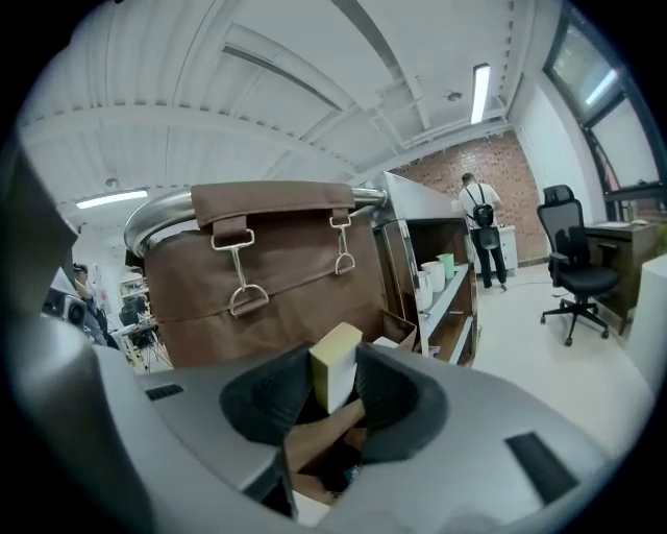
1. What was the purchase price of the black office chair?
The photo cannot show that.
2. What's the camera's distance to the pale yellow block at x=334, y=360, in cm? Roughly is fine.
Looks like 10 cm.
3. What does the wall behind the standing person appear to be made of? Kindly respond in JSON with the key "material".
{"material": "brick"}
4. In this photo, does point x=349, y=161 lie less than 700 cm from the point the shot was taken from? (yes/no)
Yes.
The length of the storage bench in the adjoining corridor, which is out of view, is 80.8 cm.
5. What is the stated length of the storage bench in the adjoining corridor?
The stated length of the storage bench is 80.8 cm.
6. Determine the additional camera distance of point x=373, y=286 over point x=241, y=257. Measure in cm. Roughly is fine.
By about 10 cm.
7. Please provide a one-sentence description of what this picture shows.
A wide-angle view from a gripper shows a pale block held between its dark fingers, with a brown bag, a shelving unit, an office chair and a standing person in a bright room beyond.
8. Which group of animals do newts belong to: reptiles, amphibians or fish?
Newts are amphibians.
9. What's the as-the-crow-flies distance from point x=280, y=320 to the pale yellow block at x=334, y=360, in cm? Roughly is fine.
Estimated: 6 cm.
